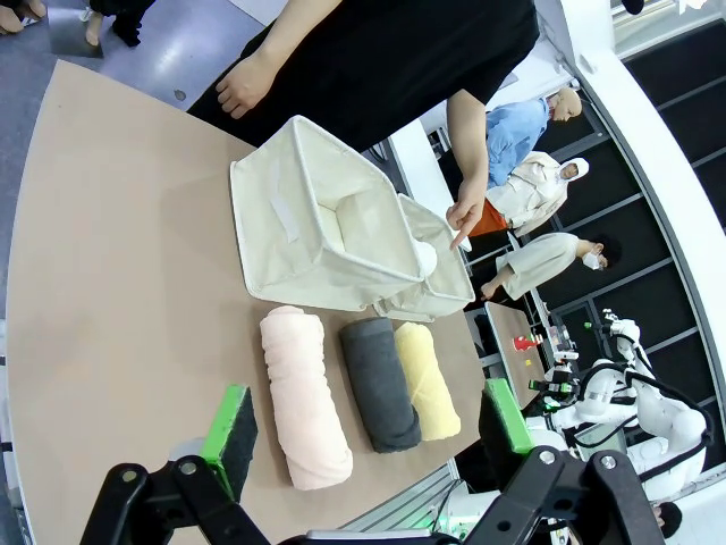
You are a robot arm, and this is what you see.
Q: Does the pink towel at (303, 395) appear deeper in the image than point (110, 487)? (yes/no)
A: yes
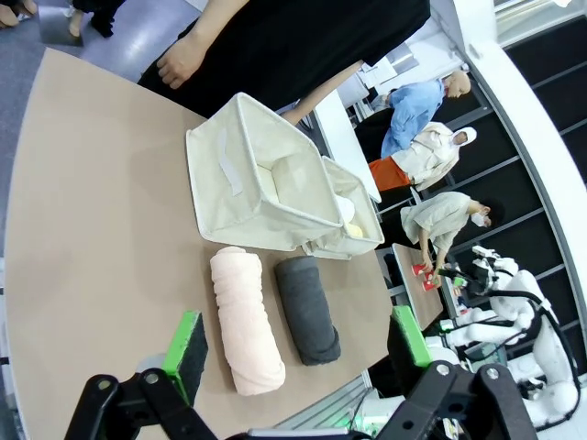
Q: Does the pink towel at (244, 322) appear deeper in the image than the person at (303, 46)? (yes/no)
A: no
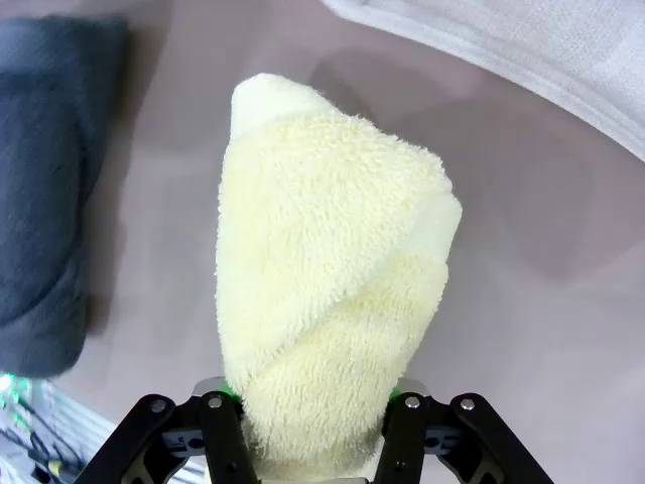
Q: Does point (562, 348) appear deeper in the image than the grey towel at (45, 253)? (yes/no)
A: yes
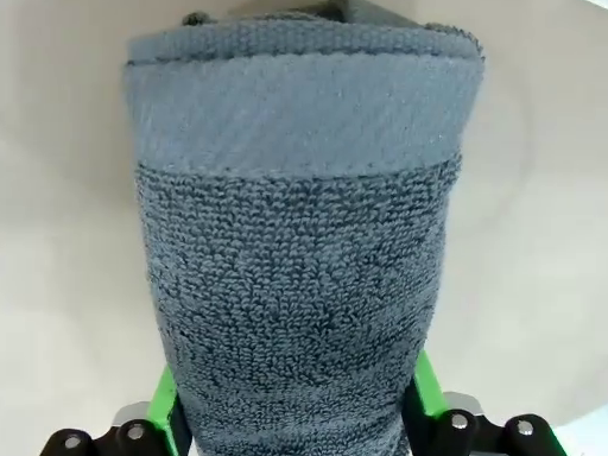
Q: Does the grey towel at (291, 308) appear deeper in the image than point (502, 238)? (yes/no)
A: no
